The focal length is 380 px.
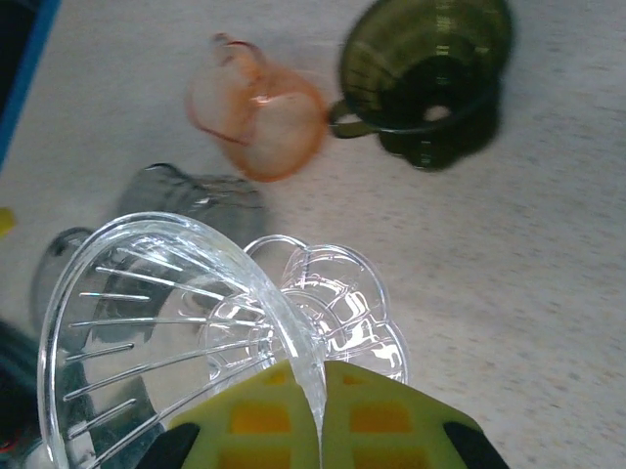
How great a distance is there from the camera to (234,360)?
164mm

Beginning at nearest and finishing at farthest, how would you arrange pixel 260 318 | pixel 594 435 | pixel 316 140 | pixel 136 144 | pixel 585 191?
pixel 260 318, pixel 594 435, pixel 585 191, pixel 316 140, pixel 136 144

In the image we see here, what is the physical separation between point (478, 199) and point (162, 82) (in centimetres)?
38.6

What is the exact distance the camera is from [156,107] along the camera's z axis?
453 mm

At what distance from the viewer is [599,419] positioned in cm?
22.4

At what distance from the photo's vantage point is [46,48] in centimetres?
60.5

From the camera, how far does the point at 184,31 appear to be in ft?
1.507

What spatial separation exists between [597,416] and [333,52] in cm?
34.5

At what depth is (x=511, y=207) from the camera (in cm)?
26.6

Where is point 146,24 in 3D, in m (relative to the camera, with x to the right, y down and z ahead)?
(-0.220, -0.280, 0.497)

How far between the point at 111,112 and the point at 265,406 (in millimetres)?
529

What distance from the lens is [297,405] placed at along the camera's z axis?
68 mm

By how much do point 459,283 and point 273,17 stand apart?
329 mm

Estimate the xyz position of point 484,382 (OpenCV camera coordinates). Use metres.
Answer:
(0.113, 0.096, 0.253)

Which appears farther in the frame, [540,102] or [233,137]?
[233,137]

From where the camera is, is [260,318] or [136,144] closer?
[260,318]

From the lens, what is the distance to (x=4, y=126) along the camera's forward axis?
61.9 centimetres
